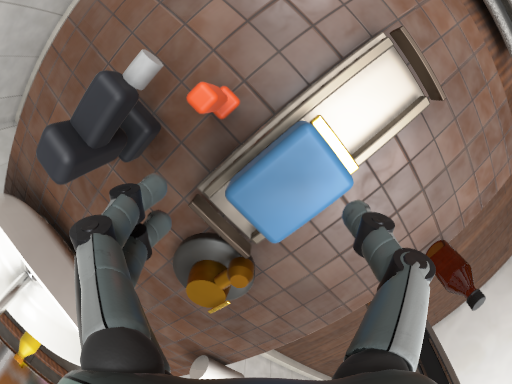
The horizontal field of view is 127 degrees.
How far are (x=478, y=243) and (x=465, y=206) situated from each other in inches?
68.43

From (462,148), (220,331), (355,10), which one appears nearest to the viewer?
(355,10)

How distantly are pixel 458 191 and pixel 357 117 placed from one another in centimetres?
21.8

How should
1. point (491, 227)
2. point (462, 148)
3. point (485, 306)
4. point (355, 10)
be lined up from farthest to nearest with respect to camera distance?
1. point (485, 306)
2. point (491, 227)
3. point (462, 148)
4. point (355, 10)

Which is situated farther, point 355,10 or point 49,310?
point 49,310

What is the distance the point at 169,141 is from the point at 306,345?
197.4 cm

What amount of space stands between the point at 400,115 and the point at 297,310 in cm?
32.5

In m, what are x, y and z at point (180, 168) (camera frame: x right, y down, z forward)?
(-0.091, -0.028, 0.266)

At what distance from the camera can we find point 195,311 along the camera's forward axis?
0.361 m

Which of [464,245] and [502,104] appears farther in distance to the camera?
[464,245]

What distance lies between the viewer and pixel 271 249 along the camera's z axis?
30.1cm

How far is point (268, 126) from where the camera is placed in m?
0.229

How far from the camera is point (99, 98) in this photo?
0.401ft

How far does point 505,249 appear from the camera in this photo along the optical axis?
120.6 centimetres

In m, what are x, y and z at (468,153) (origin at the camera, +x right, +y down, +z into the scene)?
(0.312, -0.056, 0.233)

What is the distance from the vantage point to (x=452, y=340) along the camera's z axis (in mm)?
1269

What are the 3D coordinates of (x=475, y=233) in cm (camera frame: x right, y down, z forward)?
(164.9, 31.2, 115.4)

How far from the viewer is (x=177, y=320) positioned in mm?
377

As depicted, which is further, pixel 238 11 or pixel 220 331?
pixel 220 331

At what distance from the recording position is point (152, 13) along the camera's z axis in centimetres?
19.6

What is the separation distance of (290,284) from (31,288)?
672mm

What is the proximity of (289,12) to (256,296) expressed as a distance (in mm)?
386

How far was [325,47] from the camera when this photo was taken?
20.7 cm
